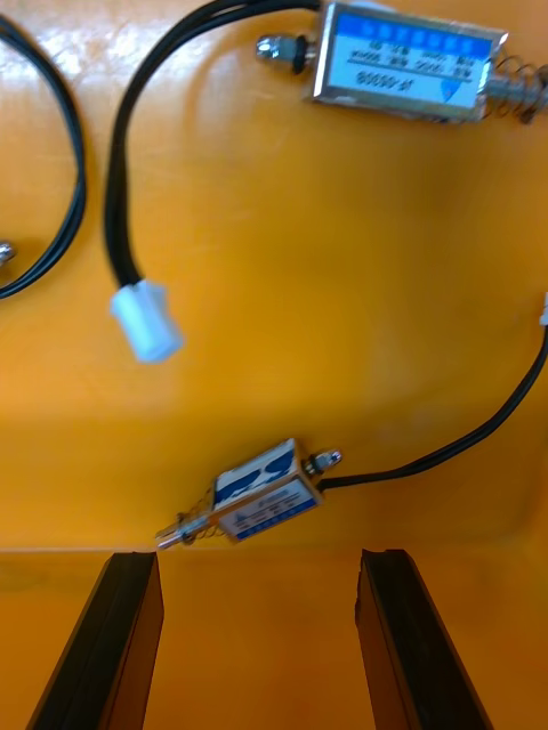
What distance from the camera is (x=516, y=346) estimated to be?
0.116m

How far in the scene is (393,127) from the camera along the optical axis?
92 millimetres

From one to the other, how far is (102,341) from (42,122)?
49mm

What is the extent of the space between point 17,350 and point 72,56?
0.068 metres

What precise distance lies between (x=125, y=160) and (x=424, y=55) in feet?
0.196

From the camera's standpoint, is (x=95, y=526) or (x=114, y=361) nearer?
(x=114, y=361)

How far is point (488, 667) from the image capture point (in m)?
0.117

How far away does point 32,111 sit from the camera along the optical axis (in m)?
0.089

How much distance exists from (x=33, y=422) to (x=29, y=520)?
38 millimetres

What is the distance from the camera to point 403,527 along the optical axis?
14.4 cm

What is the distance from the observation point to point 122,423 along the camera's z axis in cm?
12.4

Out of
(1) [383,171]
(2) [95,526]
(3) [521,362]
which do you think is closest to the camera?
(1) [383,171]

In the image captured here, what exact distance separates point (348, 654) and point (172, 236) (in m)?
0.118

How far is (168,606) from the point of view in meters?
0.134

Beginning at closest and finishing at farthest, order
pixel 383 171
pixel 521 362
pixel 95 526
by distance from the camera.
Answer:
pixel 383 171, pixel 521 362, pixel 95 526

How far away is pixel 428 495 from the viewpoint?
13.8 centimetres

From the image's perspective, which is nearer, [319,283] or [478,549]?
[319,283]

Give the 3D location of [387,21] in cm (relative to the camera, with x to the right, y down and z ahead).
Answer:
(2.0, -5.3, 7.1)

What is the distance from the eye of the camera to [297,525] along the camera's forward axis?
142 millimetres

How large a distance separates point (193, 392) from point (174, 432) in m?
0.014

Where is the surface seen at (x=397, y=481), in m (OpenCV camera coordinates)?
(0.041, 0.039, 0.136)

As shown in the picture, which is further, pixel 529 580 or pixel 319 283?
pixel 529 580

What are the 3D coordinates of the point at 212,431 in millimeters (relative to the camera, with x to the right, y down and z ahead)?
(-14, 22, 126)
